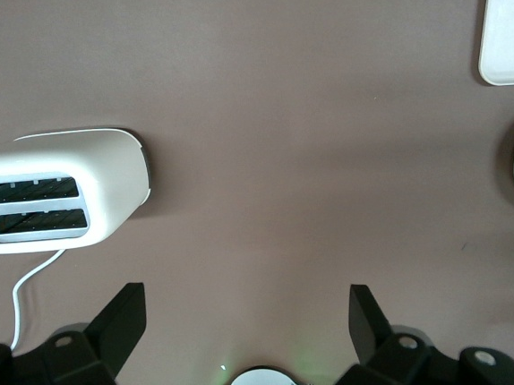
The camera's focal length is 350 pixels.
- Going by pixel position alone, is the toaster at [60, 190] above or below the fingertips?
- above
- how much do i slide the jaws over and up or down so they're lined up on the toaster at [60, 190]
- left: 0.264 m, then up: 0.015 m
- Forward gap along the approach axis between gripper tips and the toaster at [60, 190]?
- 0.290 m
